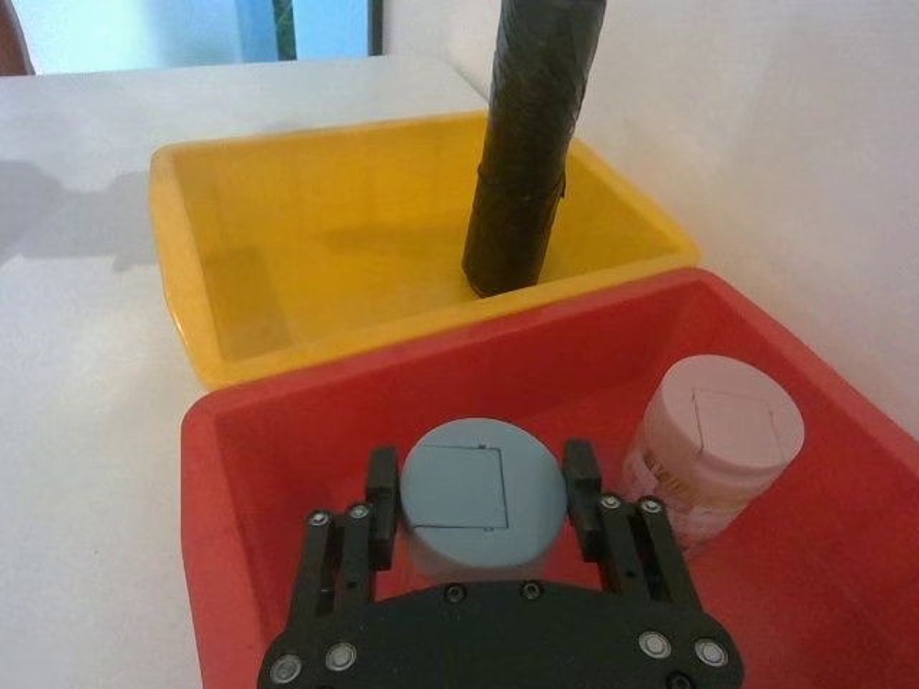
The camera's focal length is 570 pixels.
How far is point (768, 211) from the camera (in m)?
0.301
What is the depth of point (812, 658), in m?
0.212
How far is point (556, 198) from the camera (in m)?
0.295
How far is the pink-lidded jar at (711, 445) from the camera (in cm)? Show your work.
Actual size: about 4.7 cm
Opposite edges: (656, 392), (760, 493)
Apparent size = sqrt((760 - 656)^2 + (493 - 392)^2) = 145 px
Depth = focal length * actual size / apparent size = 570 * 4.7 / 145 = 18.5 cm
